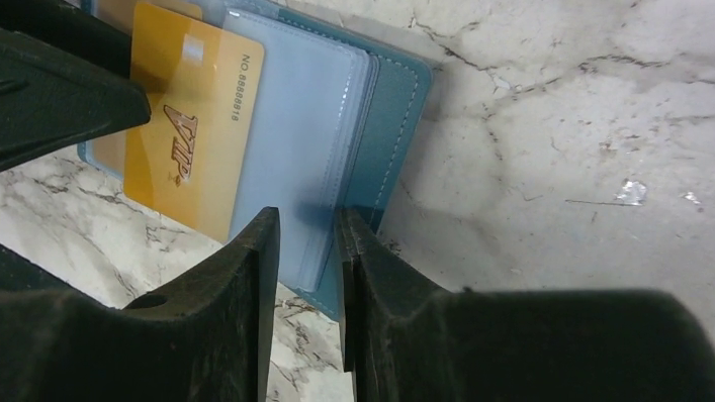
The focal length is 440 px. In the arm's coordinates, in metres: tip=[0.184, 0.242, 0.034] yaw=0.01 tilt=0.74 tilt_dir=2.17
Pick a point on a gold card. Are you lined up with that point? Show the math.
Gold card: pixel (189, 129)
Where the gripper would land, going straight down: (319, 207)
Offset right in the picture ≈ -0.054 m
Offset up in the picture ≈ 0.025 m
Picture right, in the arm's axes = (cos(yaw), sin(yaw)) = (cos(0.01), sin(0.01)) = (1.000, 0.010)
Picture up, in the arm's axes = (-sin(yaw), cos(yaw)) = (-0.010, 1.000)
Move = offset right × picture right + offset up × picture up = -0.054 × (1.000, 0.010) + 0.025 × (-0.010, 1.000) = (-0.054, 0.024) m
Goal = tip + move = (0.184, 0.242) + (-0.054, 0.024) = (0.130, 0.266) m
Distance to move = √((-0.054)² + 0.024²) = 0.059 m
Lined up (within 0.02 m)? 0.059 ≥ 0.02, so no
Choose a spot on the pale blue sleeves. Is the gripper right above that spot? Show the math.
Pale blue sleeves: pixel (300, 139)
Where the gripper would land, going straight down: (319, 207)
Offset right in the picture ≈ -0.007 m
Offset up in the picture ≈ 0.024 m
Picture right, in the arm's axes = (cos(yaw), sin(yaw)) = (cos(0.01), sin(0.01)) = (1.000, 0.010)
Picture up, in the arm's axes = (-sin(yaw), cos(yaw)) = (-0.010, 1.000)
Move = offset right × picture right + offset up × picture up = -0.007 × (1.000, 0.010) + 0.024 × (-0.010, 1.000) = (-0.007, 0.024) m
Goal = tip + move = (0.184, 0.242) + (-0.007, 0.024) = (0.177, 0.266) m
Distance to move = √((-0.007)² + 0.024²) = 0.025 m
Lined up (within 0.02 m)? 0.025 ≥ 0.02, so no
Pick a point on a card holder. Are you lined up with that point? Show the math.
Card holder: pixel (396, 119)
Where the gripper would land, going straight down: (319, 207)
Offset right in the picture ≈ 0.025 m
Offset up in the picture ≈ 0.033 m
Picture right, in the arm's axes = (cos(yaw), sin(yaw)) = (cos(0.01), sin(0.01)) = (1.000, 0.010)
Picture up, in the arm's axes = (-sin(yaw), cos(yaw)) = (-0.010, 1.000)
Move = offset right × picture right + offset up × picture up = 0.025 × (1.000, 0.010) + 0.033 × (-0.010, 1.000) = (0.025, 0.033) m
Goal = tip + move = (0.184, 0.242) + (0.025, 0.033) = (0.209, 0.275) m
Distance to move = √(0.025² + 0.033²) = 0.041 m
Lined up (within 0.02 m)? 0.041 ≥ 0.02, so no
